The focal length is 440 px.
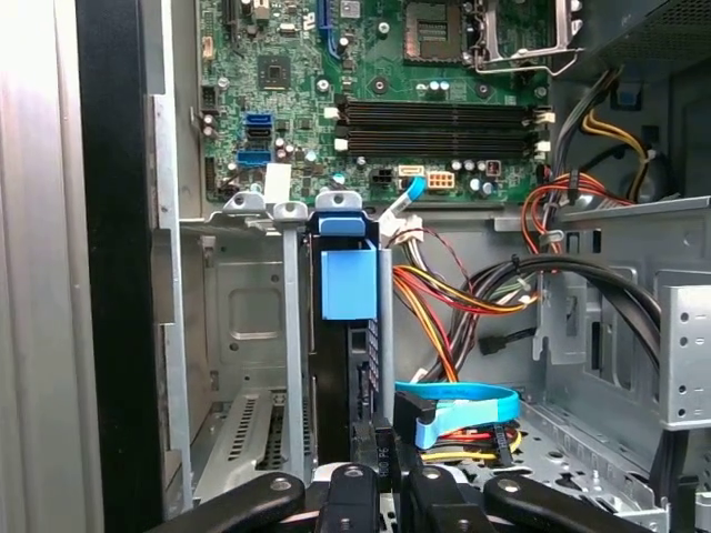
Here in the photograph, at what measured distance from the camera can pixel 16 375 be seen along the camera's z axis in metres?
0.302

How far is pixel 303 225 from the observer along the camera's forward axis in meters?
0.169

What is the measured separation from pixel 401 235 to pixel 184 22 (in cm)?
19.0

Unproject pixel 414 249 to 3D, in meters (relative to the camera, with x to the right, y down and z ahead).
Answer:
(0.041, -0.016, 0.303)

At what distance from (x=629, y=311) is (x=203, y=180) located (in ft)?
0.873

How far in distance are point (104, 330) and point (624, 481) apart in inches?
9.29

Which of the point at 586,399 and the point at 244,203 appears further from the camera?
the point at 586,399

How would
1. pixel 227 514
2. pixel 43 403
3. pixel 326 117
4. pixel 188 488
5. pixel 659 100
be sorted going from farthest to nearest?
1. pixel 659 100
2. pixel 43 403
3. pixel 326 117
4. pixel 188 488
5. pixel 227 514

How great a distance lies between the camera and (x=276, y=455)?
0.704ft

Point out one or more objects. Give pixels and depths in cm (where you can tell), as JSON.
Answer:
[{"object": "blue cable", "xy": [466, 403]}, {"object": "disk", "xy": [348, 333], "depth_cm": 17.2}, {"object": "motherboard", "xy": [389, 100], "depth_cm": 30.4}]

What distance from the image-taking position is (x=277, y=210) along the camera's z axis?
0.161 metres

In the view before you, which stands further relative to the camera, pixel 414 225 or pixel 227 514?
pixel 414 225

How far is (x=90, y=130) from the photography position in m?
0.137

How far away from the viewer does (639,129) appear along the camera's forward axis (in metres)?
0.339

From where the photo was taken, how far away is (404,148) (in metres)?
0.301

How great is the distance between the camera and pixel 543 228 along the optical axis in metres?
0.305

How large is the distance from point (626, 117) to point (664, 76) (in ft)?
0.124

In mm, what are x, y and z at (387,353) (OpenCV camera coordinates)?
(13, 33, 179)
